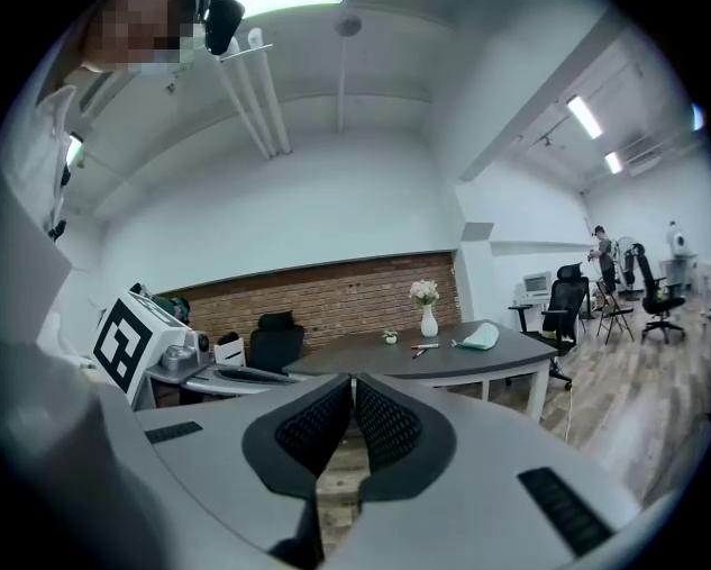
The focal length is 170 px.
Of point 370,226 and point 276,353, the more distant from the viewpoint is point 370,226.
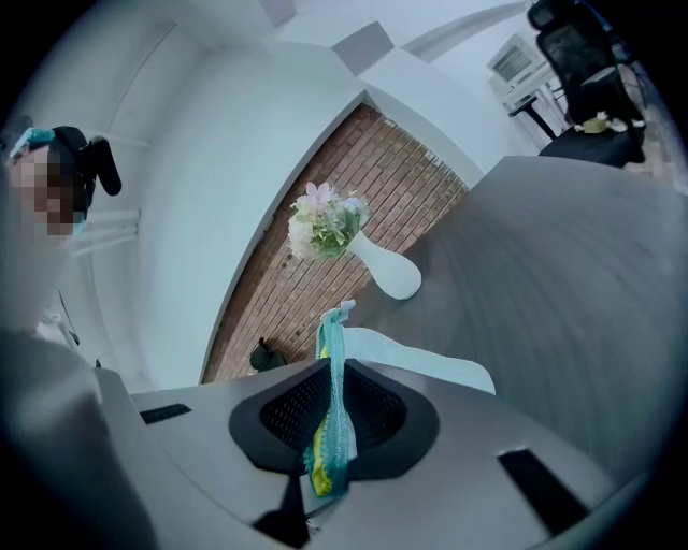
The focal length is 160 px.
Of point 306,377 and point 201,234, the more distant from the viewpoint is point 201,234.
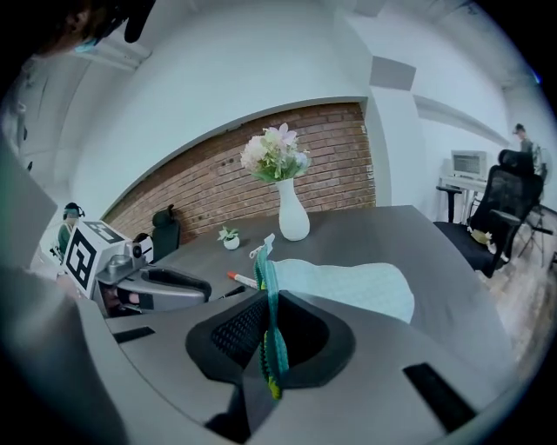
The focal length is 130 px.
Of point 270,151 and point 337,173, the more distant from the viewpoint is point 337,173.
